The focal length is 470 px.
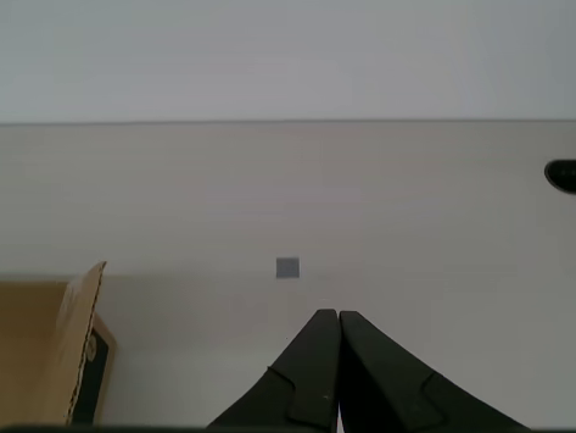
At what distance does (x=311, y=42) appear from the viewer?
570 millimetres

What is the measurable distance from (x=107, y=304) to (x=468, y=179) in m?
0.446

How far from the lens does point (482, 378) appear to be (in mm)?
434

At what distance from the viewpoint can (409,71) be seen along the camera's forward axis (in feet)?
1.958

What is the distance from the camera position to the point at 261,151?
624mm

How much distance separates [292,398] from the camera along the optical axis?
64 mm

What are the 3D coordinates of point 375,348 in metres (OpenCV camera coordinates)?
(0.016, 0.023, 0.083)

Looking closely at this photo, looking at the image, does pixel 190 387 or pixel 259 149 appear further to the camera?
pixel 259 149

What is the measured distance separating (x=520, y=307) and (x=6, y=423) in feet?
1.644

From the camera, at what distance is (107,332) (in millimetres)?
443

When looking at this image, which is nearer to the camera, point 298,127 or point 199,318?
point 199,318

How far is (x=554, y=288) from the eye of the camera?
1.619 feet

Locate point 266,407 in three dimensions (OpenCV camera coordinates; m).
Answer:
(-0.003, 0.025, 0.061)

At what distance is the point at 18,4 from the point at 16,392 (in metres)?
0.411

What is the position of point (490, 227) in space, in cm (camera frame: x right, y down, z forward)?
(23.4, 1.3, 54.3)

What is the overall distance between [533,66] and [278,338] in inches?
18.07

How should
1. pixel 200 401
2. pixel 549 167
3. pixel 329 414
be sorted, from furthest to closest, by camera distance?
pixel 549 167, pixel 200 401, pixel 329 414

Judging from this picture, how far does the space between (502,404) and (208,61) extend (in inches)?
19.50

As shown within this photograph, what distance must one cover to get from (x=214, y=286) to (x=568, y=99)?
20.58 inches

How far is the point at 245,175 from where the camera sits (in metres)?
0.599

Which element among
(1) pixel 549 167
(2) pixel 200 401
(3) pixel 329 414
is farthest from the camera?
(1) pixel 549 167

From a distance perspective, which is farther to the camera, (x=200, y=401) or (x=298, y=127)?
(x=298, y=127)

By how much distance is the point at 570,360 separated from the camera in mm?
444
